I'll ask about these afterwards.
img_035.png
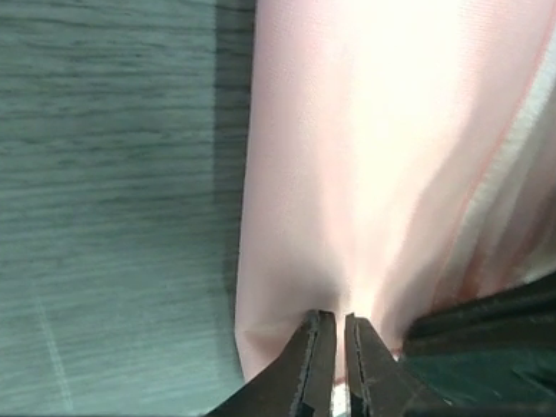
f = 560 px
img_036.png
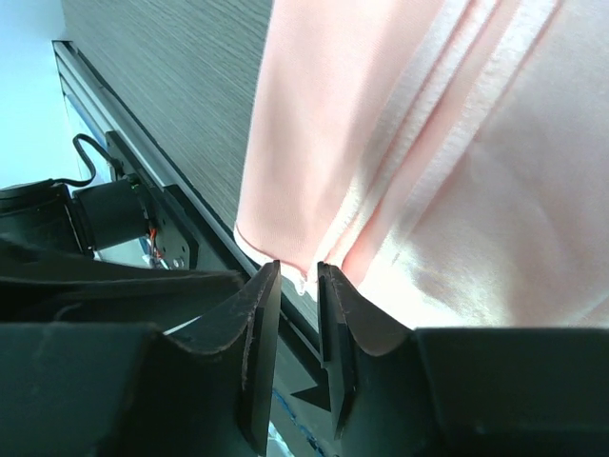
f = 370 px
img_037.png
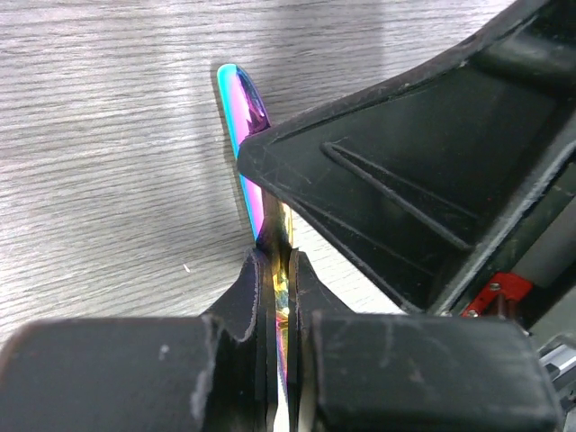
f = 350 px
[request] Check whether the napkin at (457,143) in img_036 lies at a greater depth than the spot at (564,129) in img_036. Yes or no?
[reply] Yes
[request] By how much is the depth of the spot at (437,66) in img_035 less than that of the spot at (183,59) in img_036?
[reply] 4.8 inches
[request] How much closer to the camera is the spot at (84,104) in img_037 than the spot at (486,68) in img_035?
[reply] 0.9 inches
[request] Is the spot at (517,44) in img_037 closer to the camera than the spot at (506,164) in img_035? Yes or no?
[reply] Yes
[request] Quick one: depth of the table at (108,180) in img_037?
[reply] 4.7 inches
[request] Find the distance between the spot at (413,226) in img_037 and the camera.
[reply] 3.8 inches
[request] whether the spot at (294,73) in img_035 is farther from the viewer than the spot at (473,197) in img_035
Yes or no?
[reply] No
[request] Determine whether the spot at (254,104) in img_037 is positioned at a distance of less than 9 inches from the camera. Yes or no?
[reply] Yes
